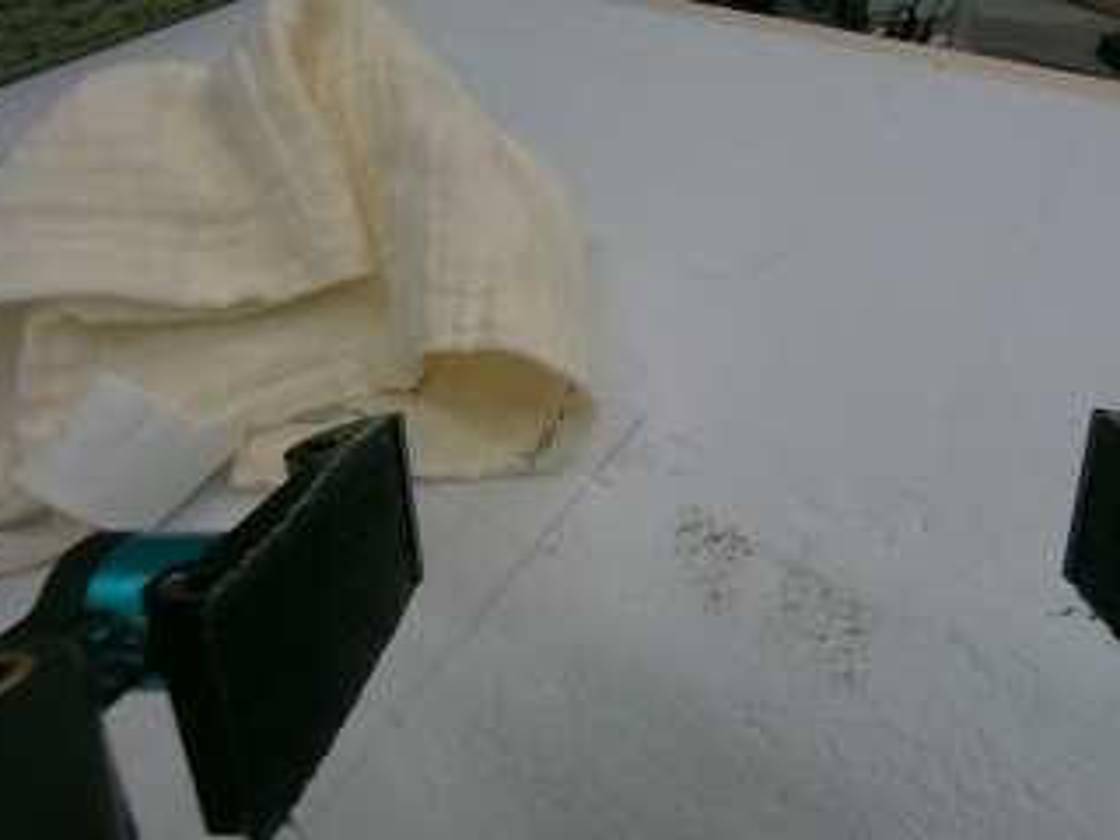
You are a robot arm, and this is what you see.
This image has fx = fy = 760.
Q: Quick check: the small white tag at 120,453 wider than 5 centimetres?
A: No
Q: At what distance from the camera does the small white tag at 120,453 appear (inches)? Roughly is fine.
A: About 7 inches
